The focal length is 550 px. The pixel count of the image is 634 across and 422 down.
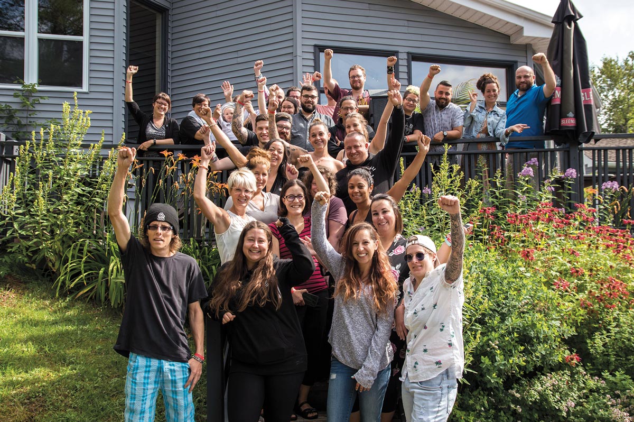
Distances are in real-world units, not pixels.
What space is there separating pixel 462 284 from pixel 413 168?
1562 millimetres

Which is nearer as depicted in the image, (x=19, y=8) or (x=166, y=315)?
(x=166, y=315)

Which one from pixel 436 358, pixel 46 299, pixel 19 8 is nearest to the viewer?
pixel 436 358

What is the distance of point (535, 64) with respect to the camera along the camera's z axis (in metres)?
11.5

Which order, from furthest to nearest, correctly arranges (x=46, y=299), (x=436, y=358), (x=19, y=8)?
1. (x=19, y=8)
2. (x=46, y=299)
3. (x=436, y=358)

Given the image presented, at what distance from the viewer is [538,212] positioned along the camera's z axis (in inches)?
191

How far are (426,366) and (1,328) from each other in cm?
414

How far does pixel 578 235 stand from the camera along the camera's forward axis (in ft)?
16.2

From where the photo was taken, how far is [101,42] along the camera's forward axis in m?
9.68

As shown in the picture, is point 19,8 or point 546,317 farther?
point 19,8

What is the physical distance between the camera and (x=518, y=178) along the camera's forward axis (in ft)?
19.7

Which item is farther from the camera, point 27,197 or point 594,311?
point 27,197

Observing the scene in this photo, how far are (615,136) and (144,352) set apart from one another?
578 cm

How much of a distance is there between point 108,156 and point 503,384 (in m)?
5.08

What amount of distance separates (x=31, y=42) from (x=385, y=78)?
6415mm

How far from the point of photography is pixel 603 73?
126 feet

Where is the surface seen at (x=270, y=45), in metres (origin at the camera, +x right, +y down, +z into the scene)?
(-0.87, -3.09, 10.32)

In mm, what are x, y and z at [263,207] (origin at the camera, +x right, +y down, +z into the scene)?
(-455, -34, 4742)

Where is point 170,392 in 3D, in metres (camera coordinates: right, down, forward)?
(-0.93, 1.14, 3.49)

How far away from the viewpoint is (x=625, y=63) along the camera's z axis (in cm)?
3775

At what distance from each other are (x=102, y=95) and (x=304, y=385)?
733cm

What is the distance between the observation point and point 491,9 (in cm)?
1044

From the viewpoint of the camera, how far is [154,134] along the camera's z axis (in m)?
7.19
